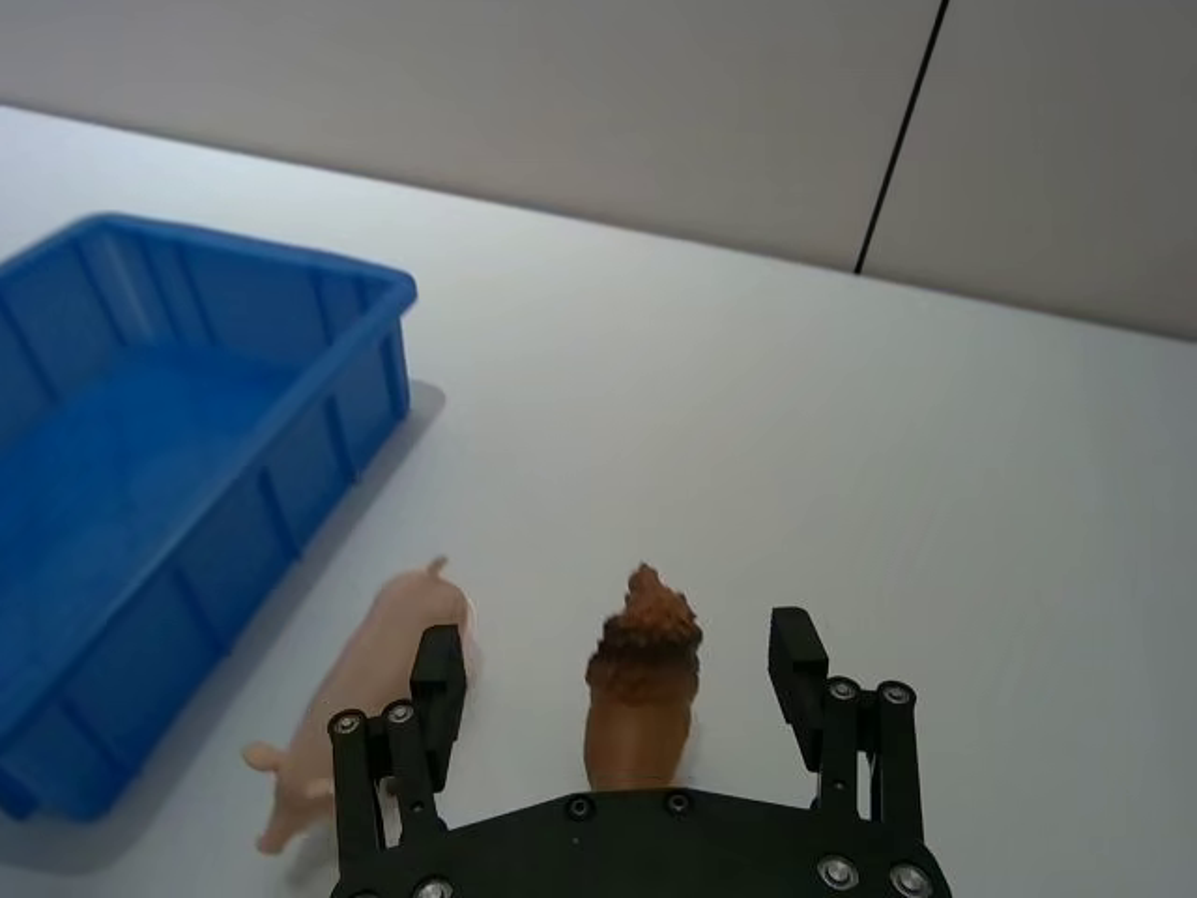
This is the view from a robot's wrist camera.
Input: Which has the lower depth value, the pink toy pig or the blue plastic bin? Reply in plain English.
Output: The pink toy pig is the nearer one.
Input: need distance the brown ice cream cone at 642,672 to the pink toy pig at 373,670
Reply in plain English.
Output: ~8.0 cm
